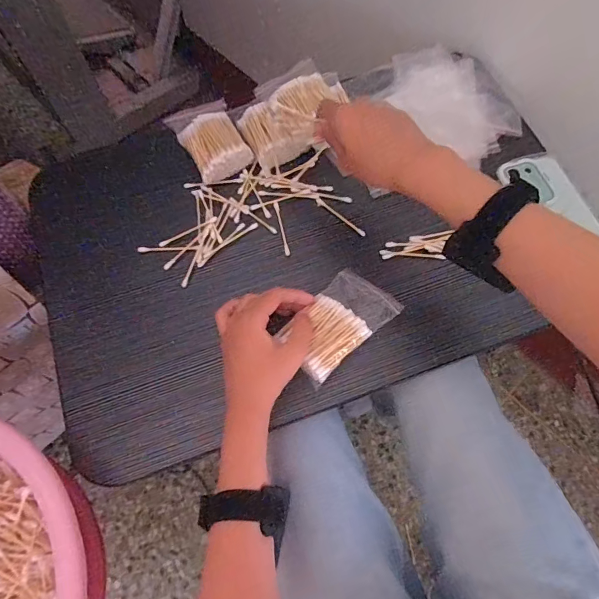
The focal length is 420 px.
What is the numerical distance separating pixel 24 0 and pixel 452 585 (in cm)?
162.2

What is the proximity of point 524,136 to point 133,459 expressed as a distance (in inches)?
22.60

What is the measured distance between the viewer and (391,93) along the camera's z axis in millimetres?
529

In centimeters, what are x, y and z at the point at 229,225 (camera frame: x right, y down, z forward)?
(-7.6, -7.9, 46.9)

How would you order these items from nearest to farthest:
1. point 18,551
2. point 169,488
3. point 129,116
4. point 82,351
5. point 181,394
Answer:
1. point 18,551
2. point 82,351
3. point 181,394
4. point 169,488
5. point 129,116

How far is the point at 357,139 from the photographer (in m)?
0.347

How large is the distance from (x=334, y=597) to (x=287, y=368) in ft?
0.696

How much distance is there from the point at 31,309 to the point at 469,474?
535mm

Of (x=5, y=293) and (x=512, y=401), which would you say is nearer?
(x=5, y=293)

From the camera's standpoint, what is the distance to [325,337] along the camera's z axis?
38.8 cm

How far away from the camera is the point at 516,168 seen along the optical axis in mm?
479

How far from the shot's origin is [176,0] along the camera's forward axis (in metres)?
1.093

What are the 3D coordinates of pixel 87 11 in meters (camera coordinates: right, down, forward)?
(-0.599, -0.807, 1.288)

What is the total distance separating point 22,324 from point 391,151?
1.580 feet

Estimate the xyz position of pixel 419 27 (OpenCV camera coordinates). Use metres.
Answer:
(0.173, -0.383, 0.629)

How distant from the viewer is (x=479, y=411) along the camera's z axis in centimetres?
39.0

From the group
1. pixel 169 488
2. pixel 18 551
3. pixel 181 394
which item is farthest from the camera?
pixel 169 488

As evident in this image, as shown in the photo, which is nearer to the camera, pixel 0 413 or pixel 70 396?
pixel 70 396

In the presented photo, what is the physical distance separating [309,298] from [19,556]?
0.339 meters

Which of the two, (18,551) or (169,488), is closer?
(18,551)

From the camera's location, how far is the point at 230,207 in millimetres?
475

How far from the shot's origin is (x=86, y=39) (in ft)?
4.175

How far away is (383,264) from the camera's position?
1.459ft
